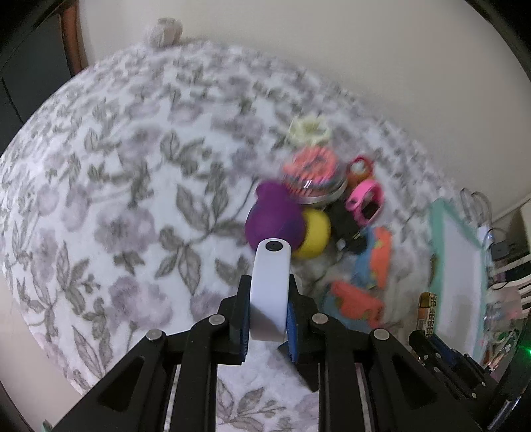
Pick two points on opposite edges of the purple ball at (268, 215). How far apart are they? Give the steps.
Actual span ≈ 4.3 cm
Opposite edges: (247, 216), (302, 215)
Span in the image = √((302 - 247)² + (216 - 215)²) = 55 px
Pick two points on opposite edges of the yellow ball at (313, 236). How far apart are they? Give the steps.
Actual span ≈ 4.4 cm
Opposite edges: (308, 258), (319, 210)
Span in the image = √((319 - 308)² + (258 - 210)²) = 49 px
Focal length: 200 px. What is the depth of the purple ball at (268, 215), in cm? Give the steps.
Distance = focal length × actual span / span in the image = 200 × 4.3 / 55 = 15.6 cm
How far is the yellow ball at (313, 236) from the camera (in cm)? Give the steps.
Distance = focal length × actual span / span in the image = 200 × 4.4 / 49 = 18.0 cm
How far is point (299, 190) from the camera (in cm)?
19.5
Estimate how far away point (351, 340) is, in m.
0.064
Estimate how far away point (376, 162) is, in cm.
28.7
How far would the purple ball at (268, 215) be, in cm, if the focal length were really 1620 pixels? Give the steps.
Distance = focal length × actual span / span in the image = 1620 × 4.3 / 55 = 126.7 cm
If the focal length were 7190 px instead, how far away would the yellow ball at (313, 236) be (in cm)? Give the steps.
Distance = focal length × actual span / span in the image = 7190 × 4.4 / 49 = 645.6 cm
